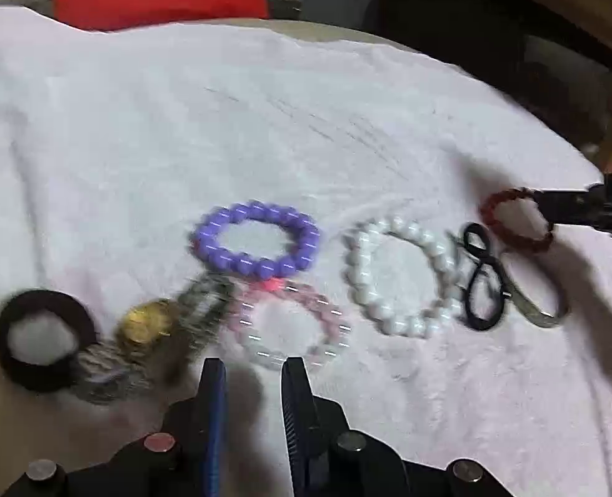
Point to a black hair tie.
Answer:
[482, 289]

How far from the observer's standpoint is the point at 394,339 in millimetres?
166

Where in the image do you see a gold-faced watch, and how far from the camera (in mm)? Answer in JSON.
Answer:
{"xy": [149, 326], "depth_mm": 135}

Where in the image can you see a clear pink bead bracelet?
(289, 326)

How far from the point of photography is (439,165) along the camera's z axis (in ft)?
0.960

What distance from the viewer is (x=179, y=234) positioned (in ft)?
0.579

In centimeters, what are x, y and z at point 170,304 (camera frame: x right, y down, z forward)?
(-5.4, 2.2, 14.7)

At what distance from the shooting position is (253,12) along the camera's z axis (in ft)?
2.130

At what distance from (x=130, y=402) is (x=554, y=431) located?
19.8cm

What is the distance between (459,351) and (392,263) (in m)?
0.056

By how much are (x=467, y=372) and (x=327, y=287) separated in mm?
78

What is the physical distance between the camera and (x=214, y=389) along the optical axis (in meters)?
0.097

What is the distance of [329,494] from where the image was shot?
0.067 m

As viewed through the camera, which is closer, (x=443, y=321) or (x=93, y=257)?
(x=93, y=257)

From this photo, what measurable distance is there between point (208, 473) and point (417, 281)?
0.486 ft

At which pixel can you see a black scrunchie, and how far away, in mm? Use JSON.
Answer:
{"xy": [42, 339], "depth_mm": 124}

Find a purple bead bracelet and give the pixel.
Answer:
(254, 242)

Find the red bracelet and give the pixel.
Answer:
[509, 201]

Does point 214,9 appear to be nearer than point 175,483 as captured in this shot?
No

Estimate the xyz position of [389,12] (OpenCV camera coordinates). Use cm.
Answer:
(26.3, -67.3, 93.8)

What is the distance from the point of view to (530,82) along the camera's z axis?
0.714 m

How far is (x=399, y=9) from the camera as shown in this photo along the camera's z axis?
912 mm

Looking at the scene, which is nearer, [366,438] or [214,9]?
[366,438]
